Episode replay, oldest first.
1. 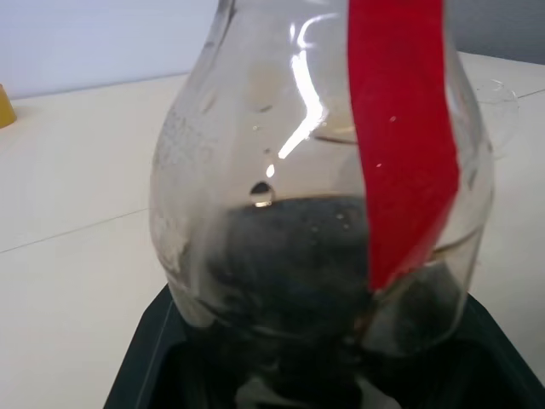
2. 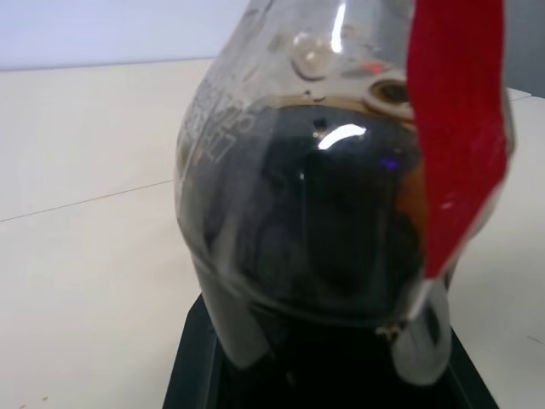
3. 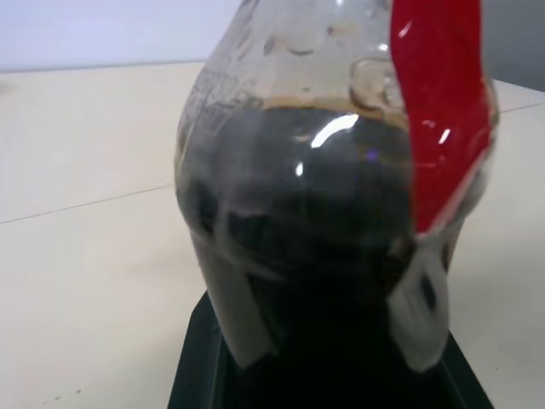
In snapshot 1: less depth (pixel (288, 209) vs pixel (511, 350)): pixel (511, 350)
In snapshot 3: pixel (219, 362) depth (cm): 5.9
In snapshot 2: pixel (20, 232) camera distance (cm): 21.0
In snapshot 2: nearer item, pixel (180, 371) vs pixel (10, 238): pixel (180, 371)
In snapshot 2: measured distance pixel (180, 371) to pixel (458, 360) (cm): 5.4
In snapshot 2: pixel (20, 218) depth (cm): 22.0
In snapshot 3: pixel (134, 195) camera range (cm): 24.6
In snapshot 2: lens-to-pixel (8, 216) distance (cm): 22.2
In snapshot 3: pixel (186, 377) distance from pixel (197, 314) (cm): 1.5
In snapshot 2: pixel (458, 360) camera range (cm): 6.6
